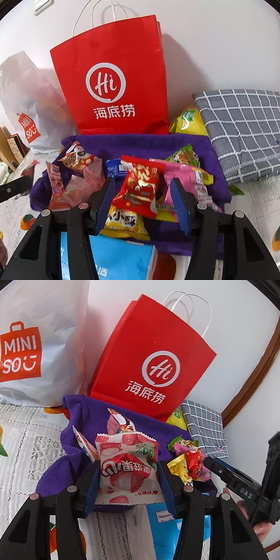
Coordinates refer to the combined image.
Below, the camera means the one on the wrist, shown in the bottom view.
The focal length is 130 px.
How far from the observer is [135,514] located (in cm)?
13.6

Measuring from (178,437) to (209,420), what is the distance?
0.825ft

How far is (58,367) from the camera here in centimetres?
16.8

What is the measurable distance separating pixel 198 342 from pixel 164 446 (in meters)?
0.263

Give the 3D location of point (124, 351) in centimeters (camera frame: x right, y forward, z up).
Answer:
(-2.6, 21.8, 12.6)

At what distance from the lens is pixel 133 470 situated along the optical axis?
0.097 metres

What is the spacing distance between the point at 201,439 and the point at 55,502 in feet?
1.365

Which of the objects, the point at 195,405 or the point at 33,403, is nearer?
the point at 33,403

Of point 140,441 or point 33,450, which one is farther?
point 33,450

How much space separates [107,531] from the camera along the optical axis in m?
0.124

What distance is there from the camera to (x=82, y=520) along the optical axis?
12.0 centimetres

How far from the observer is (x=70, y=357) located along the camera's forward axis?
0.572 ft

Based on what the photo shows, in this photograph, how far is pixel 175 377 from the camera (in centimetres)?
27.9

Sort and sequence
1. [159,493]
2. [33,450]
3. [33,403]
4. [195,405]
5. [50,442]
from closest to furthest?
[159,493] < [33,450] < [50,442] < [33,403] < [195,405]

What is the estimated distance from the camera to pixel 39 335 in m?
0.117

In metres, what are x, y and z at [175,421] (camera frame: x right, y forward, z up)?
(0.106, 0.396, -0.005)

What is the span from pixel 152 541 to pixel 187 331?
13.17 inches

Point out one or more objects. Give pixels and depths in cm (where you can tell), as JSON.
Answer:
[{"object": "white MINISO bag", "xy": [30, 344], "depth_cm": 12.1}, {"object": "red paper bag", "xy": [149, 362], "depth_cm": 24.3}, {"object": "purple towel", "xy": [93, 417], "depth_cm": 26.0}, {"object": "tablecloth", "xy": [3, 452]}, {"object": "folded grey checked cloth", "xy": [205, 426], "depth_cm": 48.8}]
